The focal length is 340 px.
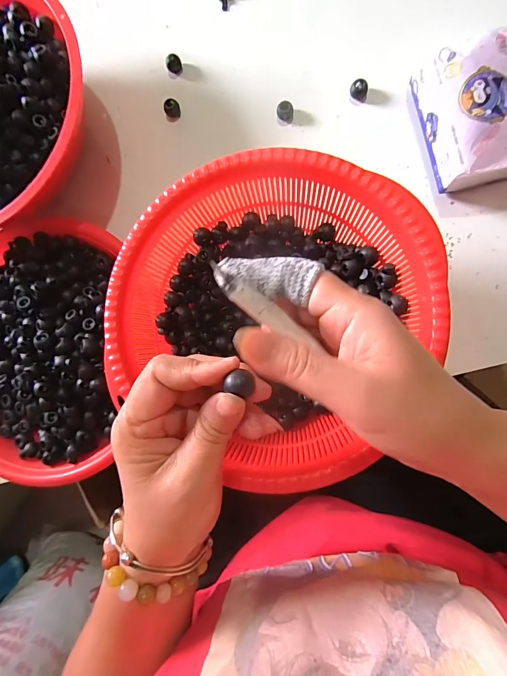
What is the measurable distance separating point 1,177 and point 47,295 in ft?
0.351

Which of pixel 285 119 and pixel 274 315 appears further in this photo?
pixel 285 119

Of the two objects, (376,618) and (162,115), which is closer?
(376,618)

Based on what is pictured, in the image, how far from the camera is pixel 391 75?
31.1 centimetres

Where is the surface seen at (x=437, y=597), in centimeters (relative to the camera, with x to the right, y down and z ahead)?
(9.8, 13.8, 18.2)

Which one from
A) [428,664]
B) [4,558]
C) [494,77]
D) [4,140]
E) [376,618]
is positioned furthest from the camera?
[4,558]

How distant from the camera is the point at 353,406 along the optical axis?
0.459 ft

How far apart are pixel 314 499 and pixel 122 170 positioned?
1.297 ft

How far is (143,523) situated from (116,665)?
11.9 centimetres

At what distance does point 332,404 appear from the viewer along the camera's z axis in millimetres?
144

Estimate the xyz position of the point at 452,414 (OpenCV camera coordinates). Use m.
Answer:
(0.083, 0.032, 0.143)

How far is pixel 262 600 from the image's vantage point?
8.38 inches

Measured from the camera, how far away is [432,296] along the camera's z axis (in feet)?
0.729

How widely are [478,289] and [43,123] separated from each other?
0.398 meters

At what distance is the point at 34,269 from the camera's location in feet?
1.072

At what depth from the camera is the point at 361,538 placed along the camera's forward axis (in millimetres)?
294

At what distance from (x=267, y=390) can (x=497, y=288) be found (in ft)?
0.806

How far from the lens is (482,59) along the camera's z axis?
259 millimetres

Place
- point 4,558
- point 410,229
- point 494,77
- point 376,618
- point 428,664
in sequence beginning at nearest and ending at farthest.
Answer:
point 428,664 < point 376,618 < point 410,229 < point 494,77 < point 4,558

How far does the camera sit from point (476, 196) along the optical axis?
0.983 ft

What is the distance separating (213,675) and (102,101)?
1.555 feet

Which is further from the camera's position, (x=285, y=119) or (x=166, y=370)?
(x=285, y=119)

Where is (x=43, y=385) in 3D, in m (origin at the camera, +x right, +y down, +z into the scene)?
(-0.188, 0.043, 0.306)
